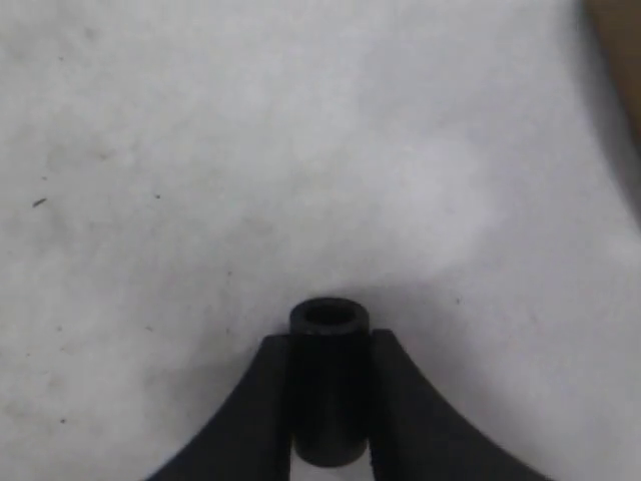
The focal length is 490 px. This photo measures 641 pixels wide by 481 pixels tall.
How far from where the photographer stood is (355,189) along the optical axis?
0.12 m

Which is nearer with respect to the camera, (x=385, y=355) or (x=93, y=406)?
(x=385, y=355)

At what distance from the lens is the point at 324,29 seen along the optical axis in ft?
0.36

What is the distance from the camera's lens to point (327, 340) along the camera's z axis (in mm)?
100

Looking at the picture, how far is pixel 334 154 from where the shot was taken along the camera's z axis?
11.9cm

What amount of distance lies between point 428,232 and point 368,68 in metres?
0.04

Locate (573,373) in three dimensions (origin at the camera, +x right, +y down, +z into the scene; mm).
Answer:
(70, 43, 138)

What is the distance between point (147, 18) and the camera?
0.11m

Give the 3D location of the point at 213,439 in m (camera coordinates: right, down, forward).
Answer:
(-0.017, 0.033, 0.075)

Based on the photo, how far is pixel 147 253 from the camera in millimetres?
122

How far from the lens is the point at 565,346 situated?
13.6 centimetres

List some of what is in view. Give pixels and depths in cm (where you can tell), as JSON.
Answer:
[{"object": "white cloth", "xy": [201, 150], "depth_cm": 11.7}, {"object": "black sleeve", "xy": [330, 402], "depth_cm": 10.2}, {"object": "cardboard box", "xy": [613, 41]}]

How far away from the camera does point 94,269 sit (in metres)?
0.12

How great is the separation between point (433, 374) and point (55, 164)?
11.0 cm

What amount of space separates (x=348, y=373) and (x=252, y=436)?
1.22 inches

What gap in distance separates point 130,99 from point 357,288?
2.81 inches

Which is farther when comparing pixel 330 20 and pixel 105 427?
pixel 105 427
